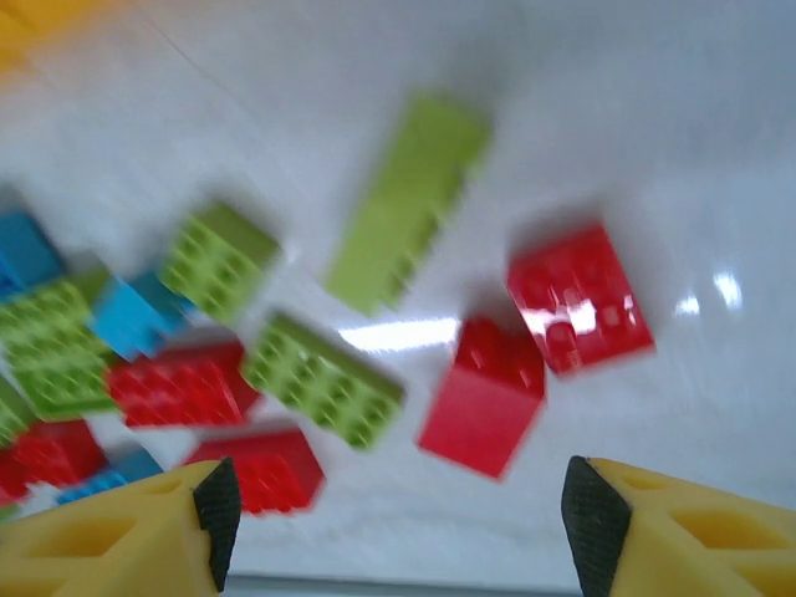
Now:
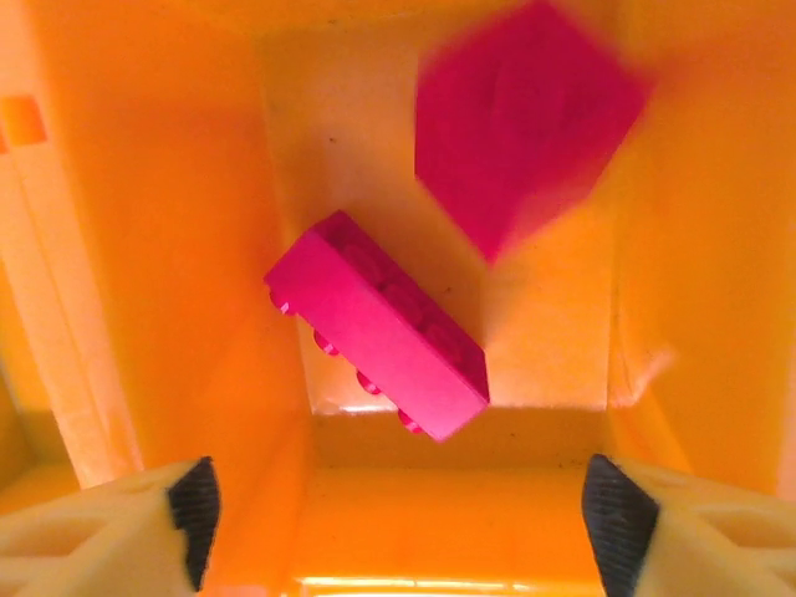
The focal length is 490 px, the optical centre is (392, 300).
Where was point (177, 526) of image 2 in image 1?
on the gripper
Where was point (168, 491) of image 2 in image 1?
on the gripper
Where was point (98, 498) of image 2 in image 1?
on the gripper
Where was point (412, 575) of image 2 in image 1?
out of view
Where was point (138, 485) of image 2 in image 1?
on the gripper
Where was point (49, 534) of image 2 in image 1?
on the gripper
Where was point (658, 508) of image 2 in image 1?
on the gripper
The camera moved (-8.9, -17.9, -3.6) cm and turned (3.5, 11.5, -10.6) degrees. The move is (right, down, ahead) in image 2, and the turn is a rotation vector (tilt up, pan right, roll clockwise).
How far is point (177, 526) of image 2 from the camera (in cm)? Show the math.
In image 1: it moves with the camera, so can't triangulate
Depth ≈ 7.7 cm
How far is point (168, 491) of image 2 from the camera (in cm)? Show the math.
In image 1: it moves with the camera, so can't triangulate
Depth ≈ 7.5 cm
